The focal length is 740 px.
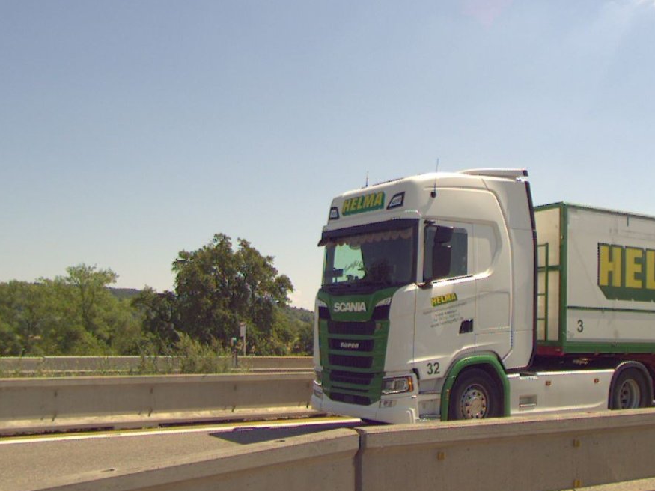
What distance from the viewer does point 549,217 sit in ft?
39.0

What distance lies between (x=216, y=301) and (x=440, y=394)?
5055 cm

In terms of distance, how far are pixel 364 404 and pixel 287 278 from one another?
52049 millimetres

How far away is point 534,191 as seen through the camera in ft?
38.7

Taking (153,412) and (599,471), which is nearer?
(599,471)

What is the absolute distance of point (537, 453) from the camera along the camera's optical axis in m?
5.97

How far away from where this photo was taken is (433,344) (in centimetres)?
1044

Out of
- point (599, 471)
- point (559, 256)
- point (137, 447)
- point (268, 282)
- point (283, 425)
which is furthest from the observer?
point (268, 282)

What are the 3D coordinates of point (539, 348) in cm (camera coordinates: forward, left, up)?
(1157, -334, -156)

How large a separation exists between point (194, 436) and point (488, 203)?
18.0ft

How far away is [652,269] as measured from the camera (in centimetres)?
1336

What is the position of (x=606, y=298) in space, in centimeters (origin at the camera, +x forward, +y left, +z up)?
(1259, -475, -88)

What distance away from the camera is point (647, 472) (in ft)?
21.9

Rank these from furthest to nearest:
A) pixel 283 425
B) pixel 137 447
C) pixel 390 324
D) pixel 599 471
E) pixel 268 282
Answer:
pixel 268 282, pixel 283 425, pixel 390 324, pixel 137 447, pixel 599 471

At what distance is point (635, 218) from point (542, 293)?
2.77m

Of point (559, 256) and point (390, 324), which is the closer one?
point (390, 324)

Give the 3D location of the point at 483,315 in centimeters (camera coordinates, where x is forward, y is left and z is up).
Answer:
(1094, -232, -100)

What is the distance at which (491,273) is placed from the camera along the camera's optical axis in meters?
11.1

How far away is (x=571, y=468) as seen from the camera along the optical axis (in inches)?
242

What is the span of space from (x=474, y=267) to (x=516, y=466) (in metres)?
5.11

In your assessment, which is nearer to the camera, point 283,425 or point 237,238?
point 283,425

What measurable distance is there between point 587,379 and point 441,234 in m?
3.71

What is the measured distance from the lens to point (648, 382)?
1327 cm
